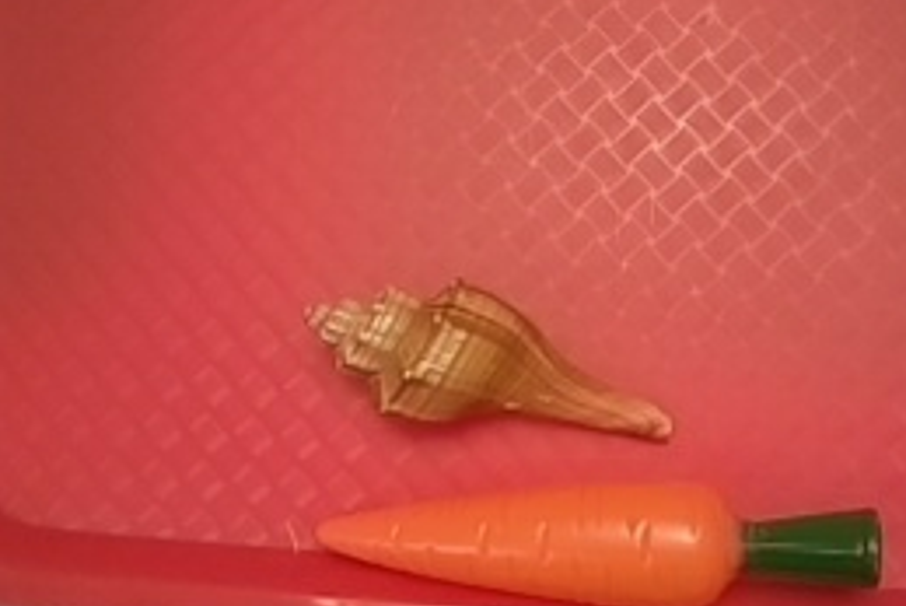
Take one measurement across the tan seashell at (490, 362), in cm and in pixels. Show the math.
Actual size ≈ 2.7 cm
Edge pixels: (487, 415), (494, 299)
Size in the image = √((494 − 487)² + (415 − 299)²) = 116 px
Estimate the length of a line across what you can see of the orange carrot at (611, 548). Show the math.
Actual size ≈ 12.6 cm
Edge pixels: (327, 548), (879, 548)
Size in the image = 879 − 327 = 552 px
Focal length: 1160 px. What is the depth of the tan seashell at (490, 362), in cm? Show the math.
Distance = focal length × actual size ÷ size in the image = 1160 × 2.7 ÷ 116 = 27.0 cm
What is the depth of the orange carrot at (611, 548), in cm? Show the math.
Distance = focal length × actual size ÷ size in the image = 1160 × 12.6 ÷ 552 = 26.5 cm
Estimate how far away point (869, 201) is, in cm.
27.9
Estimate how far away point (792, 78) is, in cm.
28.2
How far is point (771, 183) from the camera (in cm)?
28.0
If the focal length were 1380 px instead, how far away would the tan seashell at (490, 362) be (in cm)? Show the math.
Distance = focal length × actual size ÷ size in the image = 1380 × 2.7 ÷ 116 = 32.1 cm
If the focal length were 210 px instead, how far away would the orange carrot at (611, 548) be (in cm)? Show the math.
Distance = focal length × actual size ÷ size in the image = 210 × 12.6 ÷ 552 = 4.8 cm
